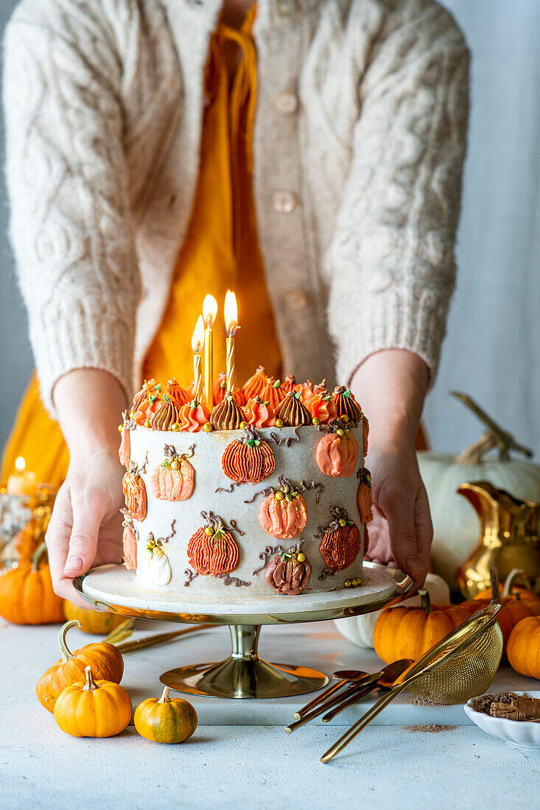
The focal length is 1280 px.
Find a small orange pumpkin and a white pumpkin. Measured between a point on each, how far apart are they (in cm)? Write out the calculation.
Small orange pumpkin: pixel (414, 629), depth ≈ 100.5 cm
White pumpkin: pixel (368, 620), depth ≈ 106.9 cm
Offset across the image ≈ 3.2 cm
Depth offset = 106.9 - 100.5 = 6.4 cm
Straight-line distance = √(offset across the image² + depth offset²) = √(3.2² + 6.4²) = 7.2 cm
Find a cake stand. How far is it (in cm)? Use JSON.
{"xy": [242, 626], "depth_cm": 98.1}
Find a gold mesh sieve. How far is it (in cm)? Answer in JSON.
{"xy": [445, 669], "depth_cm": 92.0}
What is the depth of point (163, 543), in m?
0.957
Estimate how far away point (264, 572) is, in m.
0.936
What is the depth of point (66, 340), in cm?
119.1
